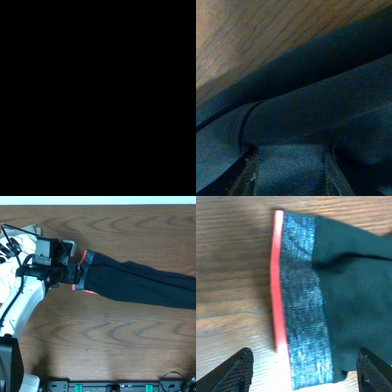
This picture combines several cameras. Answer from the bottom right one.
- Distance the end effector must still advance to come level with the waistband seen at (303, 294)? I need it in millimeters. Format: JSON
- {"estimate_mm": 102}
